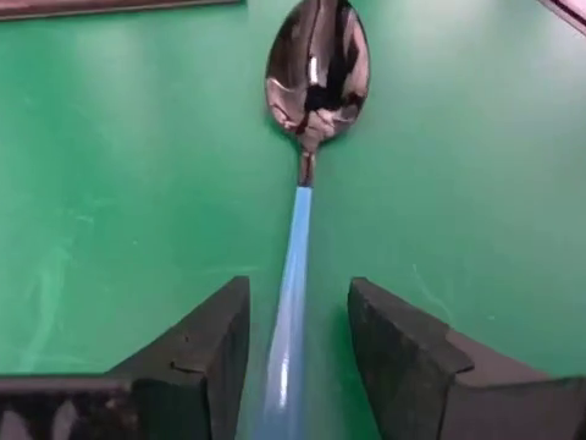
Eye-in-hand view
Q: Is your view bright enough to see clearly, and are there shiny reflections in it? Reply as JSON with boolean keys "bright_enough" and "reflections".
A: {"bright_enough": true, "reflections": true}
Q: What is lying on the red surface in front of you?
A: The surface is actually green, and a spoon is lying on it.
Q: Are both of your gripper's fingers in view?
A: Yes, both are visible.
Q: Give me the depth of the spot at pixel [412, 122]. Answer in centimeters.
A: 17.6
